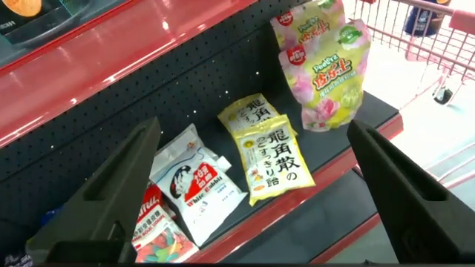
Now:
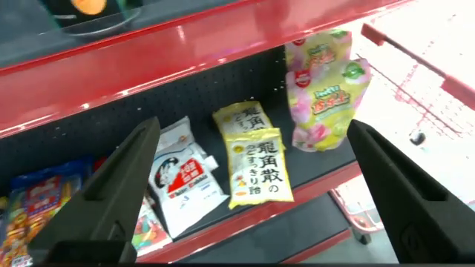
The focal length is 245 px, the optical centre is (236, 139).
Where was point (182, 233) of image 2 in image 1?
[208, 239]
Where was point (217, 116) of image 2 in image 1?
[222, 116]
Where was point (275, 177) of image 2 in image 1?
[291, 164]
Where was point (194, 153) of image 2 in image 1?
[204, 157]
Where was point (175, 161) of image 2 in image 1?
[187, 168]
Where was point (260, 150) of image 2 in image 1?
[270, 140]
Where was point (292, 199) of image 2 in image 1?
[313, 184]
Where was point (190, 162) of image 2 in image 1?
[202, 166]
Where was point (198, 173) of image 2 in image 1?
[212, 176]
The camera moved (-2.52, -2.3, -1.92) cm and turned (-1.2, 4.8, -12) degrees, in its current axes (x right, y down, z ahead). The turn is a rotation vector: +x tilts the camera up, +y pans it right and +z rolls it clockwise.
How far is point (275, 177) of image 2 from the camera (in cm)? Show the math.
In image 1: (291, 164)
Lens distortion: small
Corrected for the turn = (291, 164) rotated by (1.2, -4.8, 12) degrees = (264, 167)
Disparity in x = 264 - 275 = -11 px
Pixels from centre = 264 - 236 = 28 px
Depth = (focal length * move right - pixels from centre * move ahead) / disparity = (245 * (-2.52) - 28 * (-1.92)) / (-11) = (-617.4 - (-53.76)) / (-11) = -563.64 / (-11) = 51.2 cm
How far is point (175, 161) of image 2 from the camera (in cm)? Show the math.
In image 1: (187, 168)
Lens distortion: small
Corrected for the turn = (187, 168) rotated by (1.2, -4.8, 12) degrees = (161, 150)
Disparity in x = 161 - 175 = -14 px
Pixels from centre = 161 - 236 = -75 px
Depth = (focal length * move right - pixels from centre * move ahead) / disparity = (245 * (-2.52) - (-75) * (-1.92)) / (-14) = (-617.4 - 144) / (-14) = -761.4 / (-14) = 54.4 cm
